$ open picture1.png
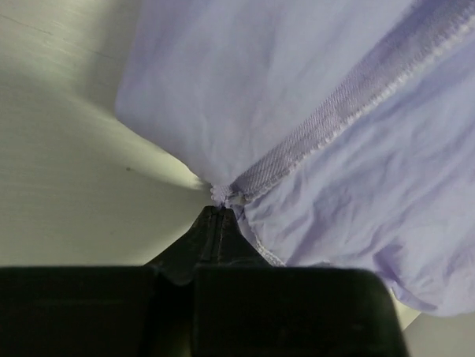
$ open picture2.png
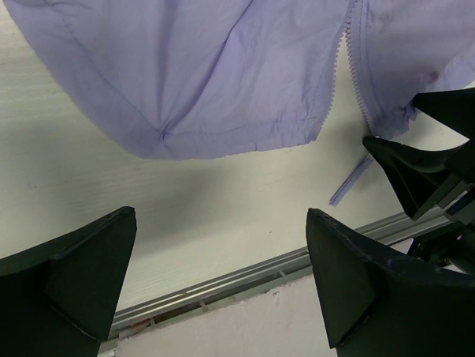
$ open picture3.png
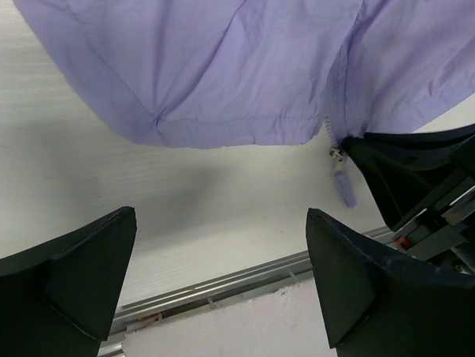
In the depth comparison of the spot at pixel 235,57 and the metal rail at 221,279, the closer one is the spot at pixel 235,57.
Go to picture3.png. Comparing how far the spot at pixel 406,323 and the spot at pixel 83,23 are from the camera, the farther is the spot at pixel 83,23.
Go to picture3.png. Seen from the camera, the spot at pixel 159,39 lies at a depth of 16.3 centimeters.
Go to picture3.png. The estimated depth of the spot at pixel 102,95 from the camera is 16.6 centimeters.
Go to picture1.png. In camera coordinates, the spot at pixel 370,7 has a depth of 12.2 centimeters.
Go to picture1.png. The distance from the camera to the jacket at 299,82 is 12.7 centimeters.
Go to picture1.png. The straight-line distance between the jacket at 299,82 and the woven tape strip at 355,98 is 2.8 centimeters.
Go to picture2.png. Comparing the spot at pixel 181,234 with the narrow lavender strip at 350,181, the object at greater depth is the narrow lavender strip at 350,181.
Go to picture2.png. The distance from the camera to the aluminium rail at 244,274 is 30.6 centimeters.
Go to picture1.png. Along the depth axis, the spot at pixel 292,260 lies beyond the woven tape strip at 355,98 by 4.8 centimeters.
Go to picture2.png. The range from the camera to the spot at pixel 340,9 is 20.5 centimeters.
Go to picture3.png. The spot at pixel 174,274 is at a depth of 25.9 centimeters.
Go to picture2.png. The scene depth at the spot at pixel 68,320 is 8.9 centimeters.
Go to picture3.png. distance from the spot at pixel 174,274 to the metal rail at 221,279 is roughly 5.0 centimeters
